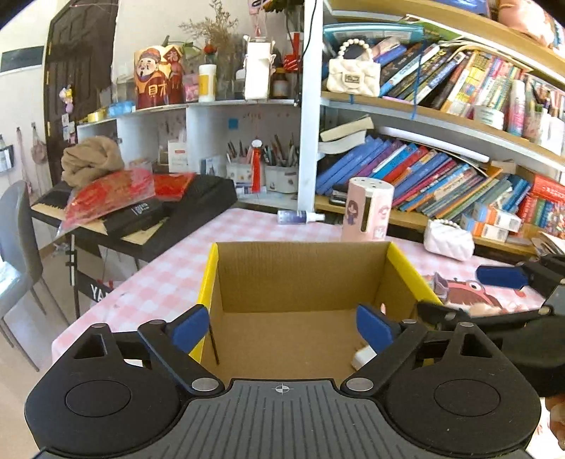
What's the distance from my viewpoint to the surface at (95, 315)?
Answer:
It's about 33.2 centimetres away.
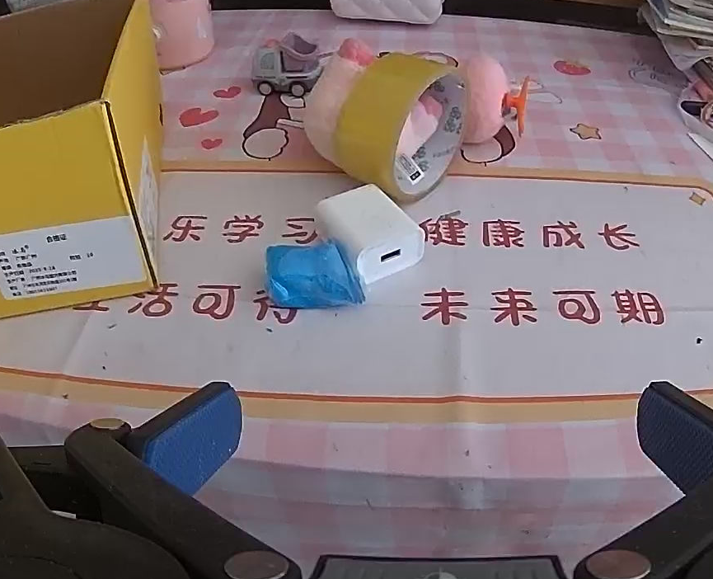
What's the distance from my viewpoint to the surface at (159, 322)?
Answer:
It's about 32.0 centimetres away.
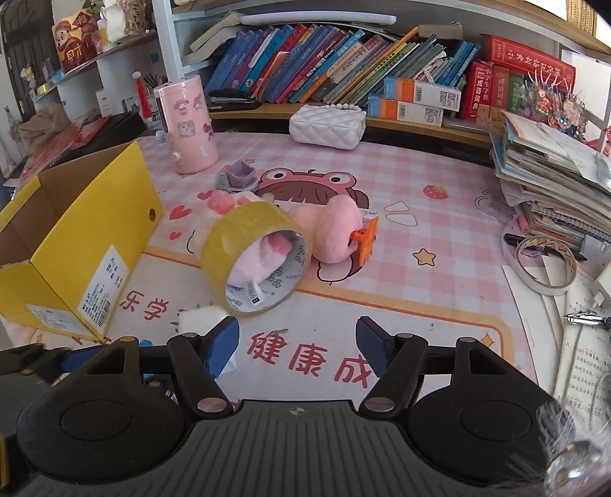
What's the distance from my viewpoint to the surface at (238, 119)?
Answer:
It's about 60.6 centimetres away.
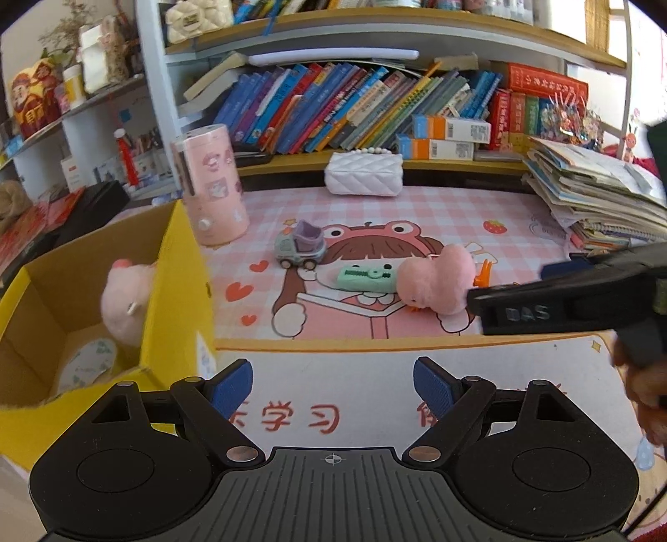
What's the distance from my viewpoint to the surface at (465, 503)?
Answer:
It's about 4.4 centimetres away.
